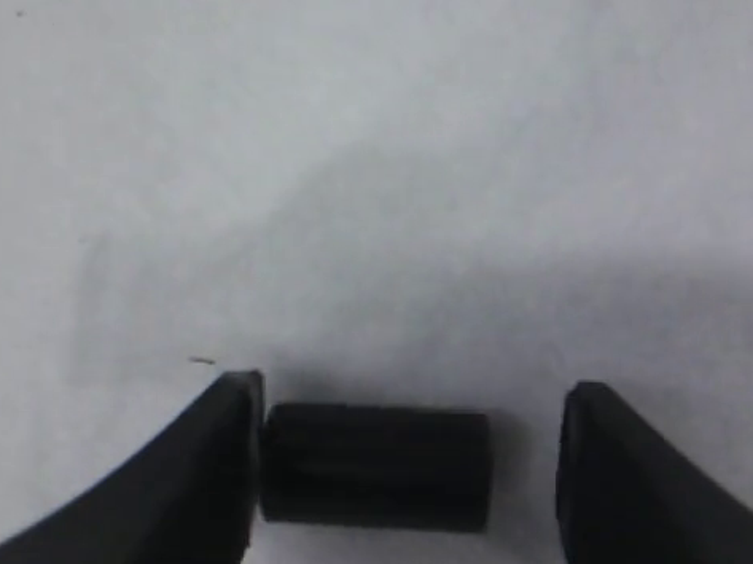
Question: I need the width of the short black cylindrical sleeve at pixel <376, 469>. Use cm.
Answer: 1.7 cm

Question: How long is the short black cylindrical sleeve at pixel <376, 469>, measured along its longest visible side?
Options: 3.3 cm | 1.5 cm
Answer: 3.3 cm

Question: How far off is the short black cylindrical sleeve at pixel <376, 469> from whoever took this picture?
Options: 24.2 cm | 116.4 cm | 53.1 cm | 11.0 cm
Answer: 11.0 cm

